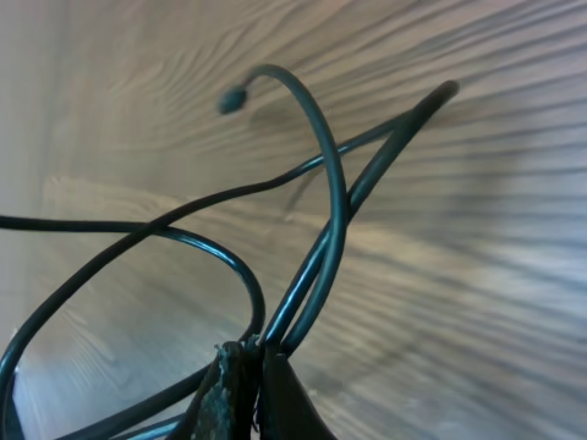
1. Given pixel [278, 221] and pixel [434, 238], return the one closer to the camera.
Pixel [434, 238].
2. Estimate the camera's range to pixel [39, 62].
0.694 m.
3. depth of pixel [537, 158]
0.135 m.
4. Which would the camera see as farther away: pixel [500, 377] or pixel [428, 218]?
Pixel [428, 218].
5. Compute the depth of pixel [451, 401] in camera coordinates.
0.146 m.
